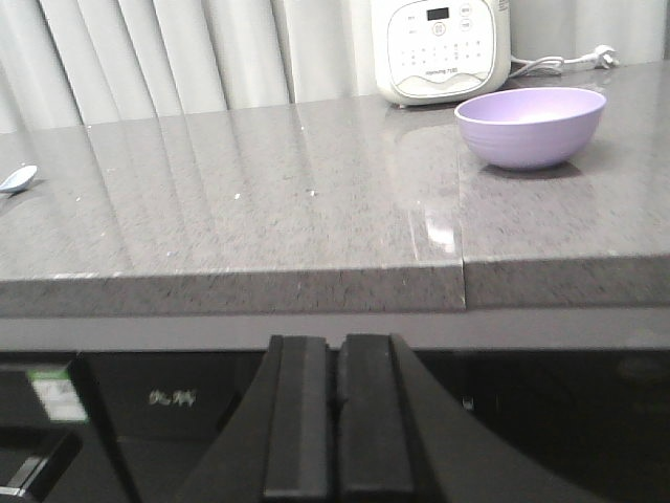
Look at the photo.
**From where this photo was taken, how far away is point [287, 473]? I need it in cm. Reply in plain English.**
In this image, the depth of point [287, 473] is roughly 7.3cm.

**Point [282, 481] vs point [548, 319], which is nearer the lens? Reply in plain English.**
Of point [282, 481] and point [548, 319], nearest the camera position is point [282, 481].

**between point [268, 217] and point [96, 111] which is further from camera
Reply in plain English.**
As for point [268, 217] and point [96, 111], the farther away is point [96, 111].

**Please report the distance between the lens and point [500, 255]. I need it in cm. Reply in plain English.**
The camera sees point [500, 255] at a depth of 36.8cm.

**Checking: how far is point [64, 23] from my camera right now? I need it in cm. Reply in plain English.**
From the lens, point [64, 23] is about 103.0cm away.

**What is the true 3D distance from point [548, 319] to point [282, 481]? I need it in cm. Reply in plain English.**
Point [548, 319] and point [282, 481] sit about 36.2cm from each other.

